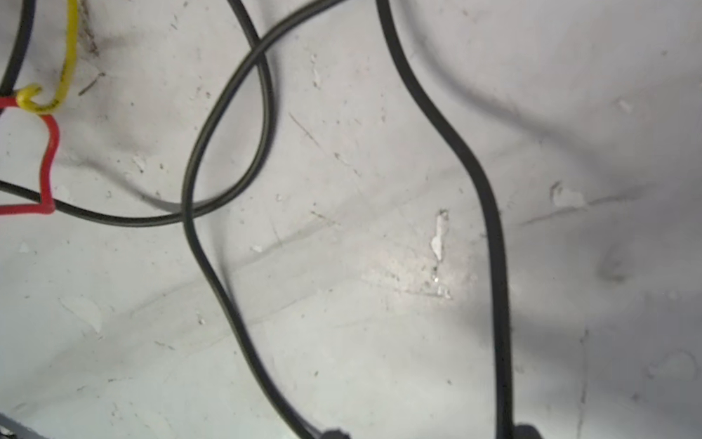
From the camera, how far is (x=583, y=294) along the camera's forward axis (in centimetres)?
10.2

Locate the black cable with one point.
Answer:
(496,248)

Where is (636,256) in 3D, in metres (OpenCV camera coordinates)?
(0.061, 0.007, 0.093)

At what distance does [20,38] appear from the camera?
0.196 meters

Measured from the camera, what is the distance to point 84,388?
244mm

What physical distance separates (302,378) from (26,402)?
20.0 cm

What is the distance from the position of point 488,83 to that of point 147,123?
121mm

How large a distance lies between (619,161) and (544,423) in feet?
0.211

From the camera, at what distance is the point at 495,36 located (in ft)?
0.323

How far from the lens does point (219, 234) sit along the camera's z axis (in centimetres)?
16.6

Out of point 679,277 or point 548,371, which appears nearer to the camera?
point 679,277

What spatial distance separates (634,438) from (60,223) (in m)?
0.223

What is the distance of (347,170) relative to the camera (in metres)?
0.130

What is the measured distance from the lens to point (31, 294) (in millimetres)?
250

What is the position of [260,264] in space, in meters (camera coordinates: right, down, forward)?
(-0.027, 0.013, 0.158)

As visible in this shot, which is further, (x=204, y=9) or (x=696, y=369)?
(x=204, y=9)

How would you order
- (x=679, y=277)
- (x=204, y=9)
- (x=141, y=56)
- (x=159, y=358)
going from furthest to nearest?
(x=159, y=358), (x=141, y=56), (x=204, y=9), (x=679, y=277)

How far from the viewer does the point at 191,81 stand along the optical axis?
15.5 cm
